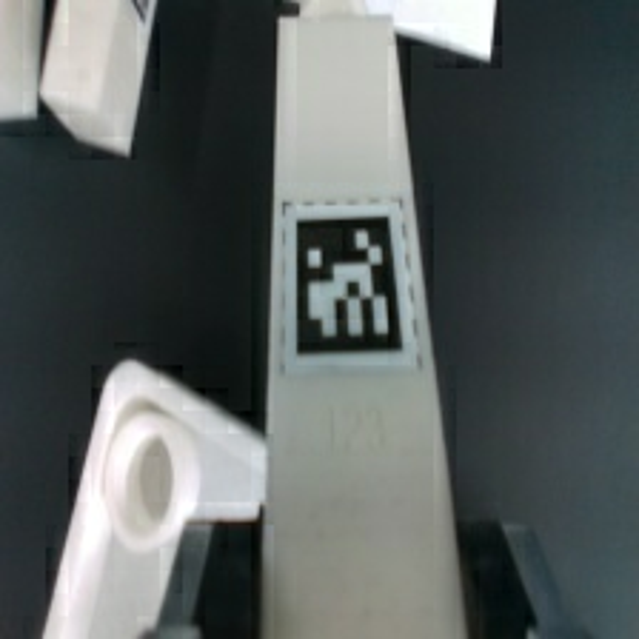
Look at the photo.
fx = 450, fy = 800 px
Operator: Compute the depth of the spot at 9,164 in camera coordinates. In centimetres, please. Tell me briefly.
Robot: 24.6 cm, roughly.
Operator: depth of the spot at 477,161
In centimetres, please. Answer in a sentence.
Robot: That's 23.2 cm.
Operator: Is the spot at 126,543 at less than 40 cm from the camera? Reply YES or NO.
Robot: YES.
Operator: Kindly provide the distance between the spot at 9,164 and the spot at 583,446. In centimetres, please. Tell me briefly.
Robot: Around 30.7 cm.
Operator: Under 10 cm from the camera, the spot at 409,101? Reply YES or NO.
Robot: NO.
